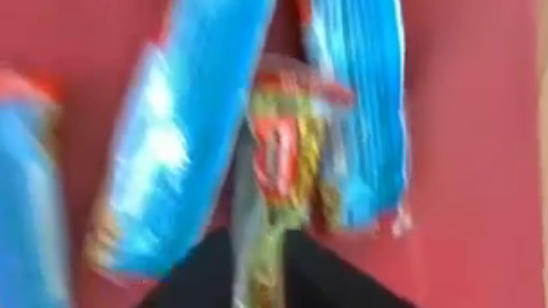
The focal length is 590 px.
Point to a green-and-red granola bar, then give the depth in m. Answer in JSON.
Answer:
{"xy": [267, 227], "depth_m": 0.201}

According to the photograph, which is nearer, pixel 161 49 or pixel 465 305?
pixel 161 49

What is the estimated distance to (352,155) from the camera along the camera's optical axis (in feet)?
0.684

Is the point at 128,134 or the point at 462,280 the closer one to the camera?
the point at 128,134

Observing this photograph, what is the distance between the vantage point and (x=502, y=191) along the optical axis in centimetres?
19.2

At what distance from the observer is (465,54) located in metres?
0.194

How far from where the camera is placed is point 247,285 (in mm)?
206

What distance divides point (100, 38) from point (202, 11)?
4.2cm

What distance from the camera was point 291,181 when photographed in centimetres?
19.8

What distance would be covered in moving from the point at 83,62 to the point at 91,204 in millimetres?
51

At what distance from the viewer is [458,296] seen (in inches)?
8.99

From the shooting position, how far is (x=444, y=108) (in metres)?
0.209

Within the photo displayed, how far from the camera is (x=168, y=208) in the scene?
7.45 inches

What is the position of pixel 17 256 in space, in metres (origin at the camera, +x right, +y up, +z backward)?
(-0.084, -0.034, -0.182)

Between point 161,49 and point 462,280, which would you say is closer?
point 161,49

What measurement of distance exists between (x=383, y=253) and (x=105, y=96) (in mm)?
127

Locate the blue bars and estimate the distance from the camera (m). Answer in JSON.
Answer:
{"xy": [186, 112], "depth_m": 0.185}

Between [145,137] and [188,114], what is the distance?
0.64 inches

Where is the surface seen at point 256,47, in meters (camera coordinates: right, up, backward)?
(-0.006, 0.034, -0.189)
